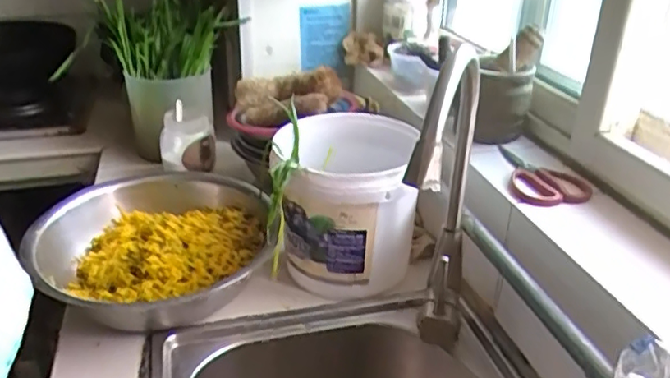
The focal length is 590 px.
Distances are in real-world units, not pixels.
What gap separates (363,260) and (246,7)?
56.9 centimetres

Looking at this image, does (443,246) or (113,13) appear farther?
(113,13)

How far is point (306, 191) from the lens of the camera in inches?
28.08

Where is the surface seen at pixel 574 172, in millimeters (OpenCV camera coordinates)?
(299, -20, 739)

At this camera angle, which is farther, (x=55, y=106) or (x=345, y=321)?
(x=55, y=106)

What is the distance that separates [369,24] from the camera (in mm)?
1135

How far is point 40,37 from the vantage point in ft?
4.522

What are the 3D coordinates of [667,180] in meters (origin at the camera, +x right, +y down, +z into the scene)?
(0.340, -0.009, 0.604)

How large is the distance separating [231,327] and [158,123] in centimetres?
48.6

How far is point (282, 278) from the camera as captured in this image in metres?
0.824

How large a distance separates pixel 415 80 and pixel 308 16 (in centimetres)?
26.4

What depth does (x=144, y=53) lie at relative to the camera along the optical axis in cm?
113.4

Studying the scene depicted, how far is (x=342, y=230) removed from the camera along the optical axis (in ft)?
2.363

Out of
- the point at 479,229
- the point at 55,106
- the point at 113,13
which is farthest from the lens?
the point at 55,106

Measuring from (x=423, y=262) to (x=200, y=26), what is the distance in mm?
644

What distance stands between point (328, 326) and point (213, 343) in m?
0.146

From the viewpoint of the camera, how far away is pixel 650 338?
47.6cm

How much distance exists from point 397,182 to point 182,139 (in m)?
0.498

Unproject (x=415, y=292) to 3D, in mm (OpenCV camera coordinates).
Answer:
(107, 138, 790)

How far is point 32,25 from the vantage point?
1.415 m

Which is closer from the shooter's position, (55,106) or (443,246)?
(443,246)

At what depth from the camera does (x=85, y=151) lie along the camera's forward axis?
1.225 m

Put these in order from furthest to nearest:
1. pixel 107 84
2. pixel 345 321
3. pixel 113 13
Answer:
1. pixel 107 84
2. pixel 113 13
3. pixel 345 321
